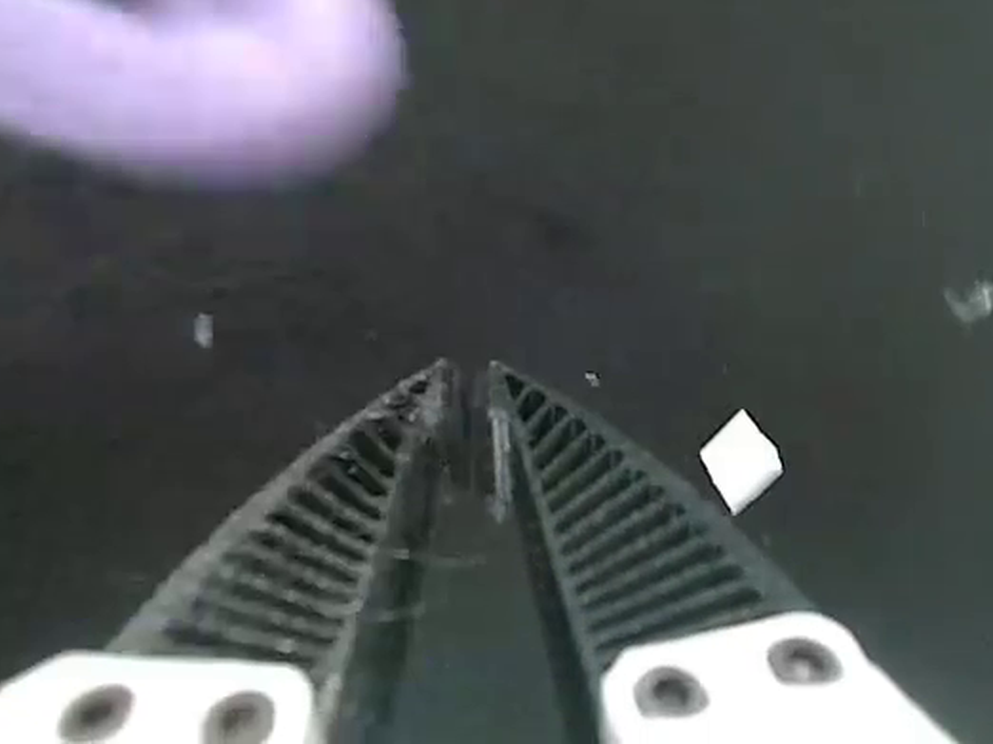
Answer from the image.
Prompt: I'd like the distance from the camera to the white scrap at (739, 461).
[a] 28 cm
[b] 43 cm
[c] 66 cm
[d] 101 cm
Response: [a] 28 cm

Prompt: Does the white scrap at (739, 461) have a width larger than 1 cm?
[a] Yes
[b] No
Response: [a] Yes

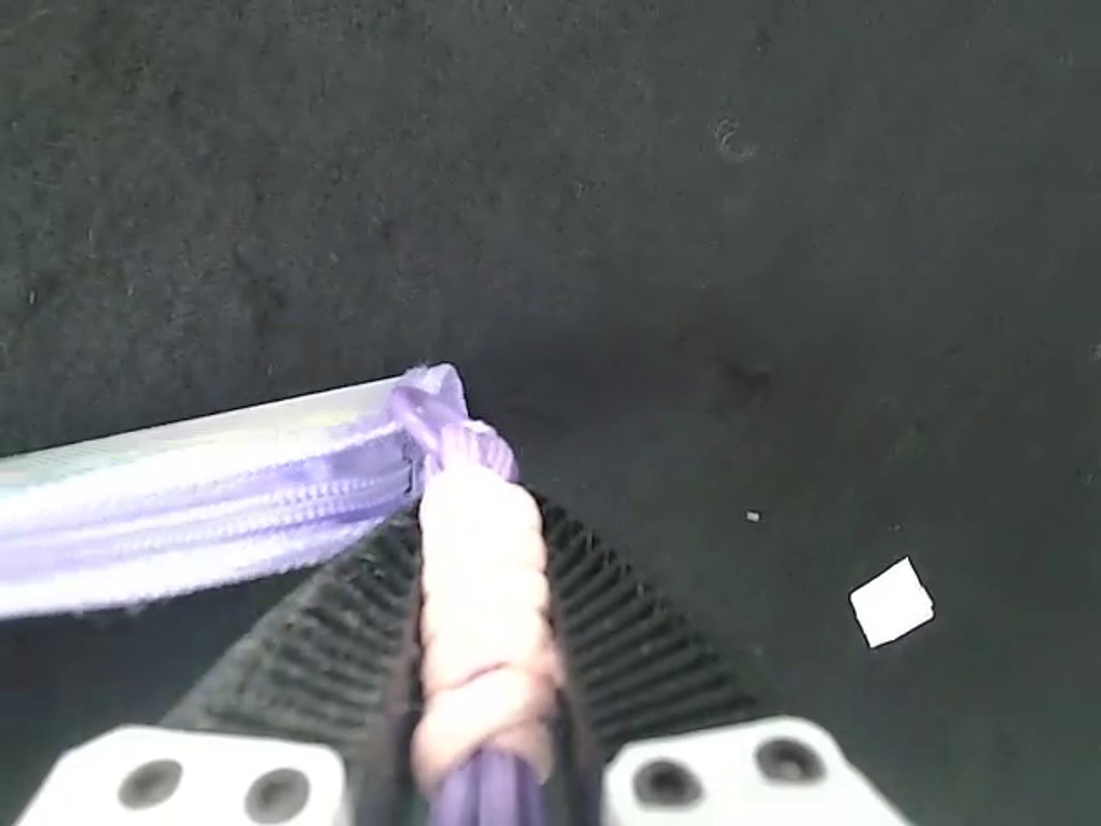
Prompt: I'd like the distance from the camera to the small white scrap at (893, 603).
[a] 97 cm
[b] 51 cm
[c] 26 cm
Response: [c] 26 cm

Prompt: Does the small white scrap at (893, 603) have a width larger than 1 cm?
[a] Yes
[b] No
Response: [a] Yes

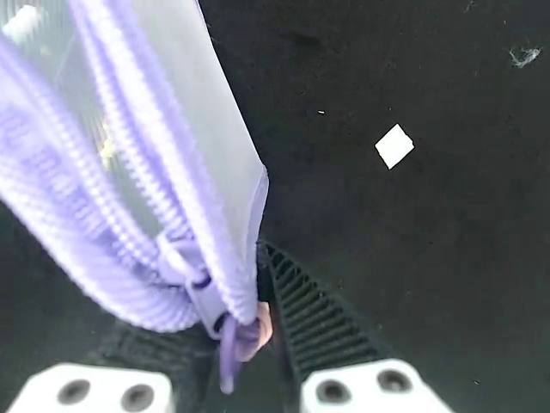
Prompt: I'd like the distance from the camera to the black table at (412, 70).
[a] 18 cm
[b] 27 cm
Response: [b] 27 cm

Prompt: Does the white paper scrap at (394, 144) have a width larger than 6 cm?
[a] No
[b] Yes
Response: [a] No

